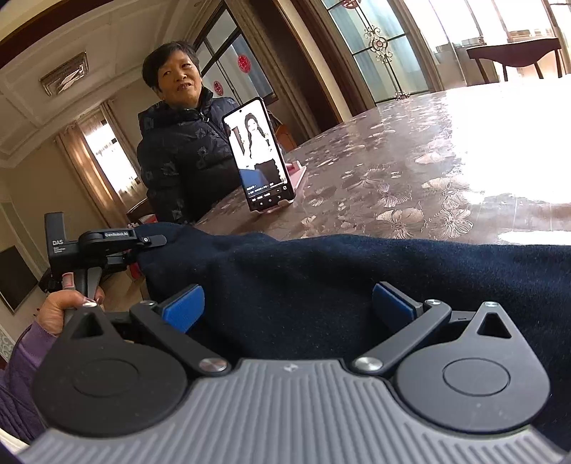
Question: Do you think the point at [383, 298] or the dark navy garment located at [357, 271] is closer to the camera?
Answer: the point at [383, 298]

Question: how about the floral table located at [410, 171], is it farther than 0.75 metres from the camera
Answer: no

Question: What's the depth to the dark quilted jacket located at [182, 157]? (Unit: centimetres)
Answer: 74.4 centimetres

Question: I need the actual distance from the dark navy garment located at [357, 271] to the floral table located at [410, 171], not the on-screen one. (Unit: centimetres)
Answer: 21.1 centimetres

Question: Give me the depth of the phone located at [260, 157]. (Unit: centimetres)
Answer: 39.8 centimetres

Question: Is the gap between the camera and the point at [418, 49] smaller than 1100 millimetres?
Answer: no

